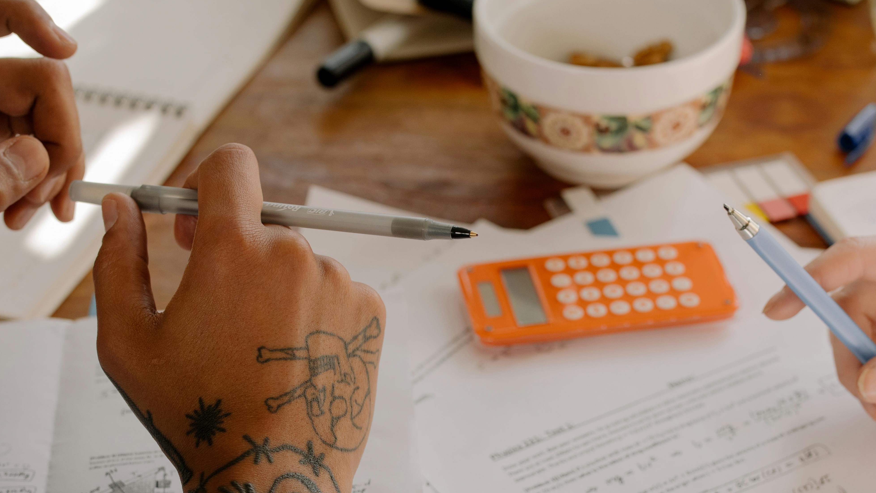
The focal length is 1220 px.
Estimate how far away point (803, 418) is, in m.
0.537
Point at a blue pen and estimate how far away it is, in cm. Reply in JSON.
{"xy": [812, 295], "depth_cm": 49.8}
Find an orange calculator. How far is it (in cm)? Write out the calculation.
Location: (597, 293)
Edge pixels: (469, 302), (727, 282)
Apparent size = sqrt((727 - 469)^2 + (302 - 282)^2) = 259 px
Real size ≈ 12.4 cm
Depth = focal length * real size / apparent size = 1220 * 12.4 / 259 = 58.4 cm
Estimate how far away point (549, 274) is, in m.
0.590
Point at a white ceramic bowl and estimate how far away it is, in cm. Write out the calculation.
Location: (615, 28)
Edge pixels: (478, 56), (740, 53)
Apparent size = sqrt((740 - 478)^2 + (56 - 53)^2) = 262 px
Real size ≈ 13.4 cm
Depth = focal length * real size / apparent size = 1220 * 13.4 / 262 = 62.4 cm
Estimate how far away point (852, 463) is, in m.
0.519
